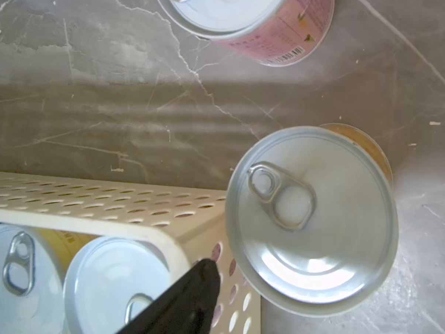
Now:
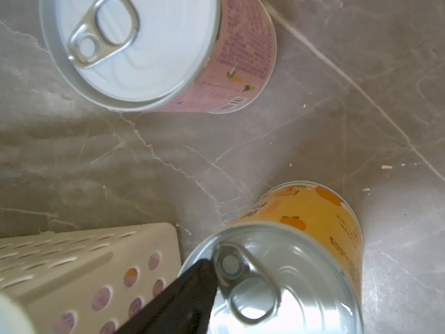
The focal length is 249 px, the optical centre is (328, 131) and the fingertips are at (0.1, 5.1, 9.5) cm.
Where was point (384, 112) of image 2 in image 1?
[435, 70]
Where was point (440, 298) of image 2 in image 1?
out of view
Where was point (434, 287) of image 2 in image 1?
out of view
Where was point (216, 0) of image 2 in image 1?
out of view
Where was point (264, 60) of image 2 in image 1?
[325, 13]
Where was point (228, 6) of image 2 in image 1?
out of view
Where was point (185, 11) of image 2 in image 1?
out of view
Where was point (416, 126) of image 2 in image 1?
out of view
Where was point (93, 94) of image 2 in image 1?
[185, 24]
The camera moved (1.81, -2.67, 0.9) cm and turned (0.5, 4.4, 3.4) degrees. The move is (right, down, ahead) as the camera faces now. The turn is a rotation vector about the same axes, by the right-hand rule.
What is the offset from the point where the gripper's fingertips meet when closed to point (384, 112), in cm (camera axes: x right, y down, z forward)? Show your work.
In image 1: (435, 70)
Lens distortion: small
Without the rotation = (435, 70) rotated by (-0.5, -4.4, -3.4) degrees = (409, 69)
Shift in y = 69 - 112 = -43 px
Pixels from centre = 69 - 131 = -62 px
Depth = (focal length * move down - pixels from centre * move ahead) / shift = (249 * (-2.67) - (-62) * 0.9) / (-43) = (-664.83 - (-55.8)) / (-43) = -609.03 / (-43) = 14.2 cm
Right of the camera = (x - centre x) * depth / focal length = (384 - 328) * 14.2 / 249 = 3.2 cm
Down from the camera = (y - centre y) * depth / focal length = (112 - 131) * 14.2 / 249 = -1.1 cm
From the fingertips = (right, down, depth) - fingertips = (3.2, -1.1, 14.2) - (0.1, 5.1, 9.5) = (3.1, -6.2, 4.7) cm
Would closing now pinch that exact spot? no
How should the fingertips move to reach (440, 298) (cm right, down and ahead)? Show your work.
In image 1: out of view, so can't triangulate
Depth: about 14.9 cm
Right of the camera: about 6.7 cm
Down from the camera: about 9.3 cm
From the fingertips = (right, down, depth) - fingertips = (6.7, 9.3, 14.9) - (0.1, 5.1, 9.5) = (6.6, 4.2, 5.4) cm
Would closing now pinch that exact spot? no
